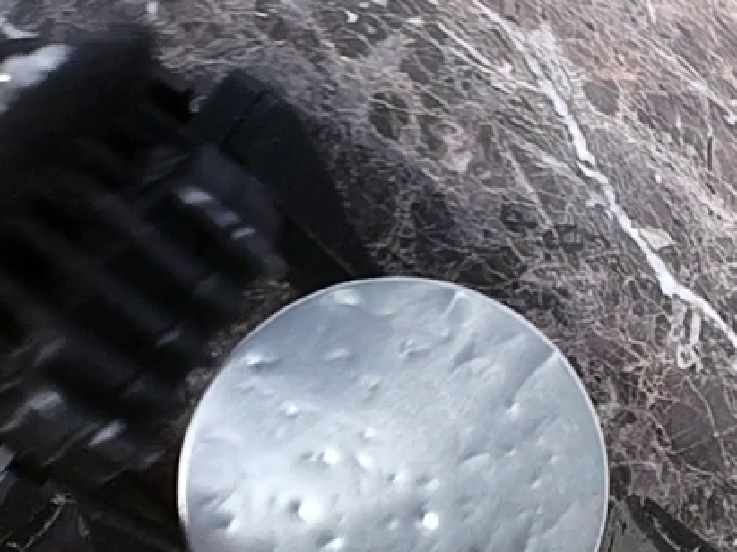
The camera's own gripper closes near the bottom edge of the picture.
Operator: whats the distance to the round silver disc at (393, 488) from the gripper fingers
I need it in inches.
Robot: ~0.6 inches.
